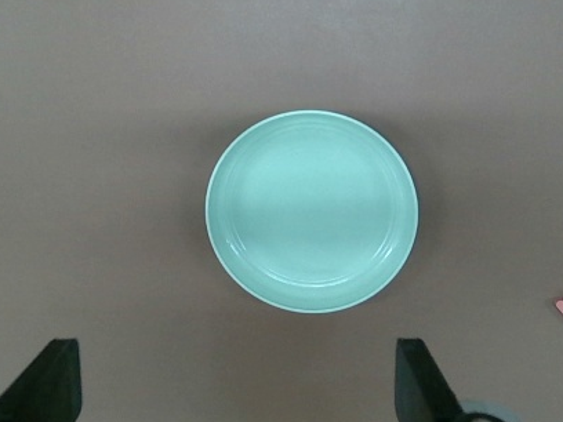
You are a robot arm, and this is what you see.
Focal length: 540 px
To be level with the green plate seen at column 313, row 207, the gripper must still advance 357 millimeters.
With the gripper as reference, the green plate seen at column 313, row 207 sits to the right.
